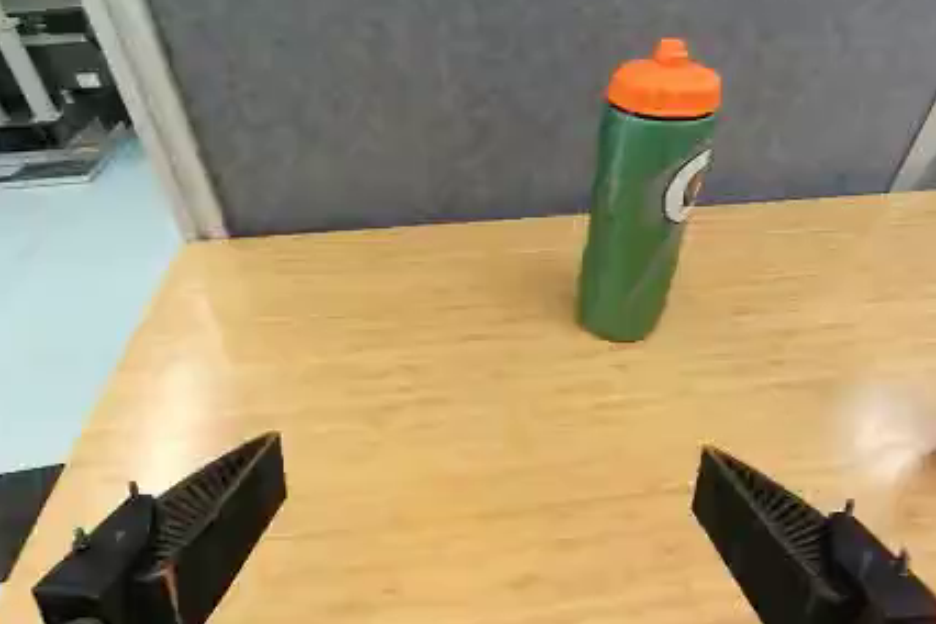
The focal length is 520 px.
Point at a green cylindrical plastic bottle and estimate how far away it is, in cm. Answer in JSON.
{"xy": [636, 225], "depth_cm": 36.6}
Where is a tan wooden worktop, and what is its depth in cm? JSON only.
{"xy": [447, 576], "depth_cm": 29.6}
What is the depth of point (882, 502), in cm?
33.3
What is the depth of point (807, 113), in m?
0.599
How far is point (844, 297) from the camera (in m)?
0.491
